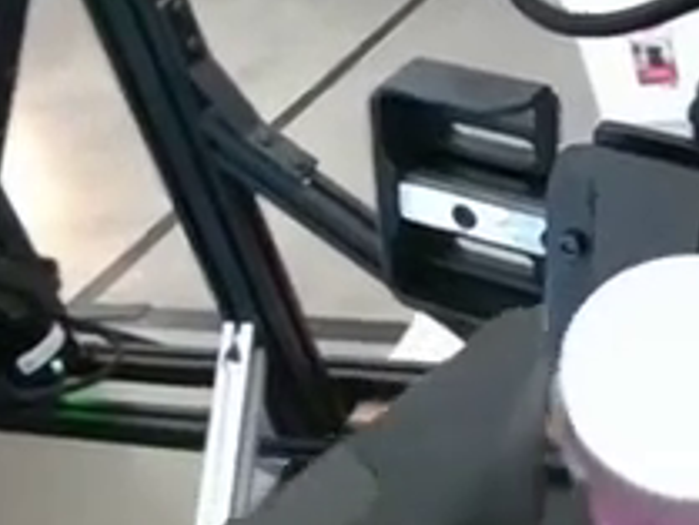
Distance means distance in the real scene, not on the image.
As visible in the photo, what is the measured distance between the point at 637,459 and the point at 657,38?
2.258 m

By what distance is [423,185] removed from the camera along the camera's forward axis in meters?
0.227

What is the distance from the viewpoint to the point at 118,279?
2764mm

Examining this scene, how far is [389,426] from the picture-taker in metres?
0.079

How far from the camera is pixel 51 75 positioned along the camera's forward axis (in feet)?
13.537

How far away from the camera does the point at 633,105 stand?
2.342 meters

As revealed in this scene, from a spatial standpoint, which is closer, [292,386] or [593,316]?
[593,316]

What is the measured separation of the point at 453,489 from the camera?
6.9cm

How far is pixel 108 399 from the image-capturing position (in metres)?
0.782

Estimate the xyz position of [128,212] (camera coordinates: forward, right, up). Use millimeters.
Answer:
(3026, -556, 140)

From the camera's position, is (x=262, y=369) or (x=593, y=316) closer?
(x=593, y=316)

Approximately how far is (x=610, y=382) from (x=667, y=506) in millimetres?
12

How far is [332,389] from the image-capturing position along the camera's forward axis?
2.171ft

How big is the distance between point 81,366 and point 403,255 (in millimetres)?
603

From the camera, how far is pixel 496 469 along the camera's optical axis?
0.076m

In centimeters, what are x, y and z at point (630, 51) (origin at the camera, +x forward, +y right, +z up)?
(226.4, 61.0, 45.7)

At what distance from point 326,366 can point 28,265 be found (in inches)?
8.69

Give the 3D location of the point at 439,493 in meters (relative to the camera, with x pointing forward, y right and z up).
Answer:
(0.068, 0.006, -0.014)

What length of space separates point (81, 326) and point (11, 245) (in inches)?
3.61

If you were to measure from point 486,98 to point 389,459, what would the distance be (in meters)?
0.149
